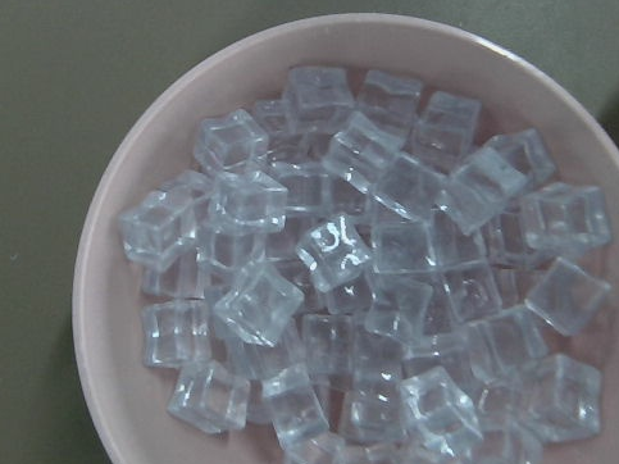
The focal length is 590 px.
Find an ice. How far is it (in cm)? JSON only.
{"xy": [209, 399], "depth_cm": 23.9}
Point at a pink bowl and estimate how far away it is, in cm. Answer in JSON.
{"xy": [167, 462], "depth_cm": 21.1}
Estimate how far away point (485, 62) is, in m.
0.218
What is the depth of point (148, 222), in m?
0.226
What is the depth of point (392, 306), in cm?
24.0
